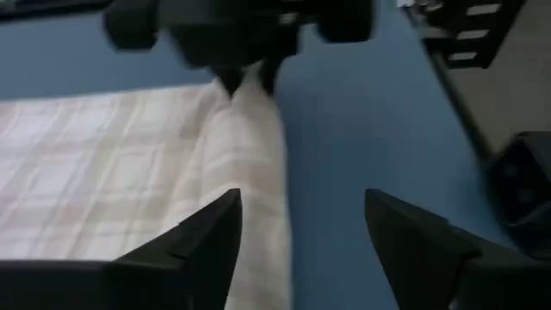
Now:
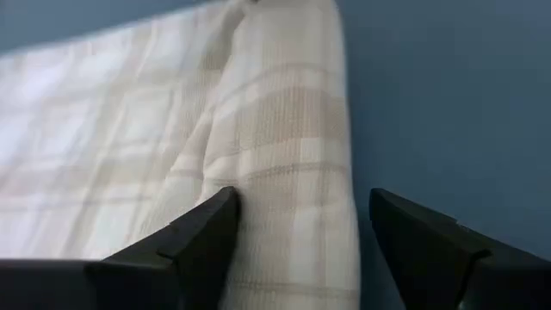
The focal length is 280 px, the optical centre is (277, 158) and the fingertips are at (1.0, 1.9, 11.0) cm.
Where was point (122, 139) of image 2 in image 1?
[111, 186]
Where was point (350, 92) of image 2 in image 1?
[288, 168]
